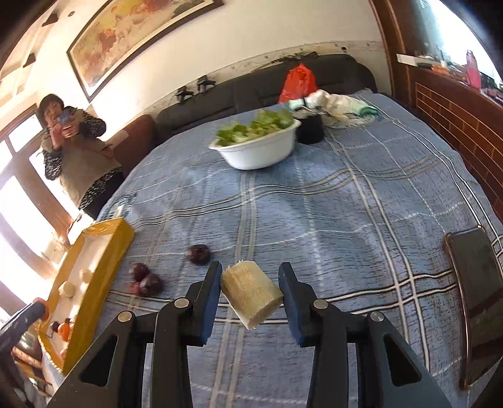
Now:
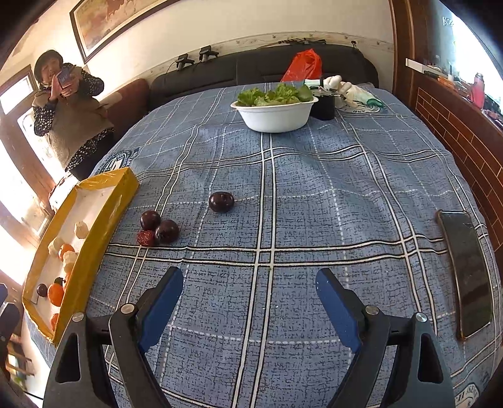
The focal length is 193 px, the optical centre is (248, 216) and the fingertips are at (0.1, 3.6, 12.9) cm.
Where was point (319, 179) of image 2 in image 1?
[299, 221]
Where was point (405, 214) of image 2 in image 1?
[401, 251]
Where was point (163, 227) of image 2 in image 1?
[147, 280]
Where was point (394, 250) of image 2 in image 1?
[384, 299]
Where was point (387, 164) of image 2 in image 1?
[382, 186]
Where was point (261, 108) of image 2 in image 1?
[237, 146]
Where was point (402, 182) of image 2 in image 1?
[400, 207]
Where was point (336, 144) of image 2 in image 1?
[322, 172]
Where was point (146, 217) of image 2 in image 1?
[136, 269]
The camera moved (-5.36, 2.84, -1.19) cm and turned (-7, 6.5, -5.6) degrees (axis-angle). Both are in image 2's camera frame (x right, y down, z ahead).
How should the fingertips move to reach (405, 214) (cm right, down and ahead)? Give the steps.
Match in image 1: (401, 251)
Lens distortion: too large to triangulate
Estimated depth ~ 16.4 cm
Right of the camera ~ 17.6 cm
Down from the camera ~ -0.2 cm
Offset = (right, down, depth) - fingertips = (17.6, -0.2, 16.4) - (0.1, 3.6, 12.9) = (17.5, -3.8, 3.5) cm
Between the fingers? no
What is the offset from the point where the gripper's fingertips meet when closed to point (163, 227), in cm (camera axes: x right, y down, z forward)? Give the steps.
Match in image 1: (147, 280)
Lens distortion: too large to triangulate
Estimated depth ~ 20.4 cm
Right of the camera ~ -9.7 cm
Down from the camera ~ 1.3 cm
Offset = (right, down, depth) - fingertips = (-9.7, 1.3, 20.4) - (0.1, 3.6, 12.9) = (-9.8, -2.3, 7.5) cm
Between the fingers? no
